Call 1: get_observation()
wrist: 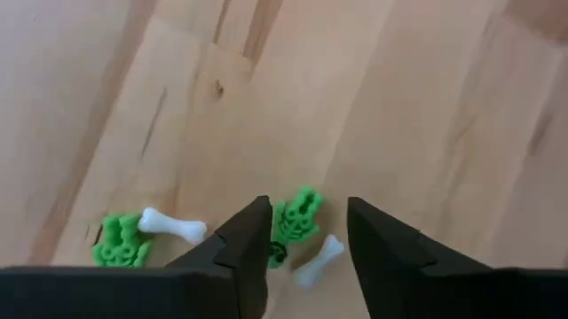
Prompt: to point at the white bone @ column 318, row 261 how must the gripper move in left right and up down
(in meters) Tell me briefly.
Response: The move is 0.004 metres to the right and 0.026 metres down.

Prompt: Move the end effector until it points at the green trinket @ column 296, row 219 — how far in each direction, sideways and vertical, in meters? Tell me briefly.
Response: Jog 0.006 metres to the left and 0.002 metres down.

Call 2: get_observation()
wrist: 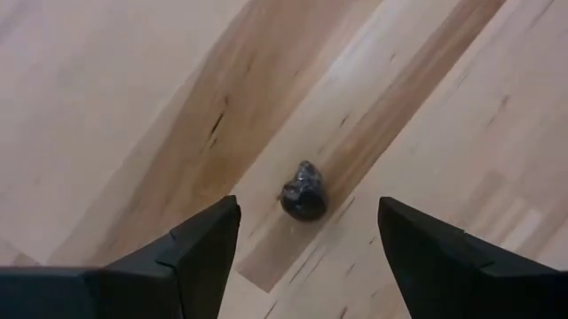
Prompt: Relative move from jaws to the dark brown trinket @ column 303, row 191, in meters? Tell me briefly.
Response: That's 0.002 metres to the left, 0.001 metres up and 0.015 metres forward.

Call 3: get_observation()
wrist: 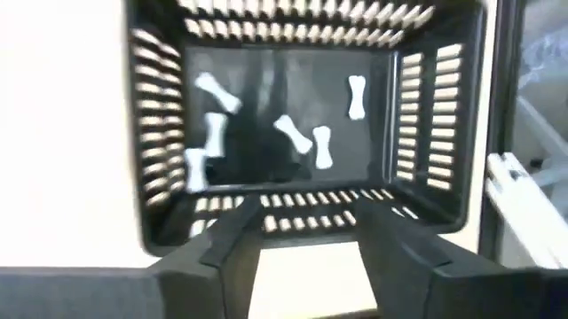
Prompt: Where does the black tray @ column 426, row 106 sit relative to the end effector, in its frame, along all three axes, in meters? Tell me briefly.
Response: 0.066 metres to the right, 0.030 metres up and 0.060 metres forward in the hand's frame.

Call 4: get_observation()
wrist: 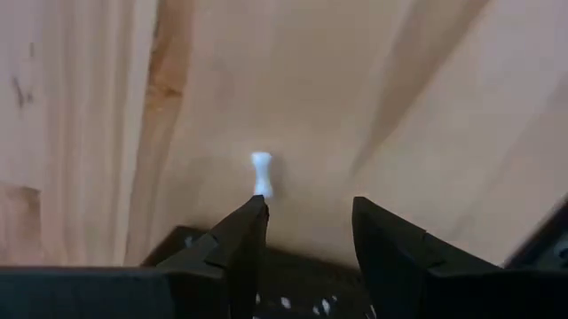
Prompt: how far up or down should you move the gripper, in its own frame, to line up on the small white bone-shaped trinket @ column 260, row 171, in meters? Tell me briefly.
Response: 0.002 metres up relative to the gripper axis.

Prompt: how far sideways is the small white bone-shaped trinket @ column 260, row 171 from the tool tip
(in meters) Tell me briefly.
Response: Roughly 0.023 metres to the left.

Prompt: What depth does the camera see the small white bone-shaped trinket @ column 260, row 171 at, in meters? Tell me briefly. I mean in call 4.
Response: Depth: 0.143 metres.

